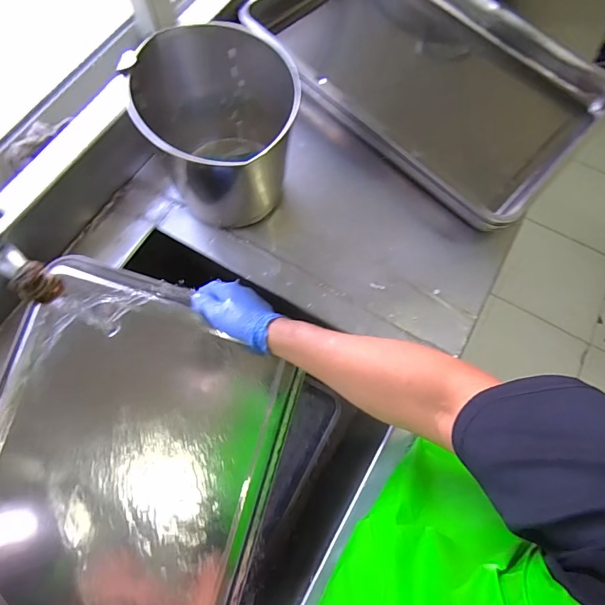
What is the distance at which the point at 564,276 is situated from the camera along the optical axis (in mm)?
1507

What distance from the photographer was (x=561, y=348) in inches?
55.07

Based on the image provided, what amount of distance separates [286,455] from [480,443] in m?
0.642

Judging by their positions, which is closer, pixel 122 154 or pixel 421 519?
pixel 421 519

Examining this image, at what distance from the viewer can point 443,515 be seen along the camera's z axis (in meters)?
0.359

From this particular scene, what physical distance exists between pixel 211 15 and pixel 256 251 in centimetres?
40.1

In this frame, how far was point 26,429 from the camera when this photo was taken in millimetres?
490

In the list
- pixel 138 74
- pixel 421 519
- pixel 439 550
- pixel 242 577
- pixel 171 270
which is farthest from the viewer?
pixel 171 270

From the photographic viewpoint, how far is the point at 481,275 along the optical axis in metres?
0.637

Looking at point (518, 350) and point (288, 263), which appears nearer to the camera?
point (288, 263)

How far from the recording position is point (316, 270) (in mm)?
624

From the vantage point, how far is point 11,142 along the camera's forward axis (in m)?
0.579

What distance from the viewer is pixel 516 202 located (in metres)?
0.618

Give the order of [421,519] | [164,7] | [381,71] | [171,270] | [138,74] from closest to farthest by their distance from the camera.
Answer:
[421,519], [138,74], [164,7], [171,270], [381,71]

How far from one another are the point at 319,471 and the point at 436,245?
0.537 m

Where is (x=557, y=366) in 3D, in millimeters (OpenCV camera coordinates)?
(859, 216, 1343)

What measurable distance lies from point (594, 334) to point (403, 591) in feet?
5.163

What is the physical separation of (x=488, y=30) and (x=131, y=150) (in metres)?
0.690

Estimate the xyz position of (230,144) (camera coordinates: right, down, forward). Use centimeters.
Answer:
(-12.0, -26.5, 66.8)

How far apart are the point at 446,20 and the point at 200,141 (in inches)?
22.66

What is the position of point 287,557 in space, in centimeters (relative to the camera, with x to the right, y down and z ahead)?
(-3.0, 50.0, 78.4)

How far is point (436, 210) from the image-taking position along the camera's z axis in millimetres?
677

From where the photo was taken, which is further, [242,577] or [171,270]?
[171,270]
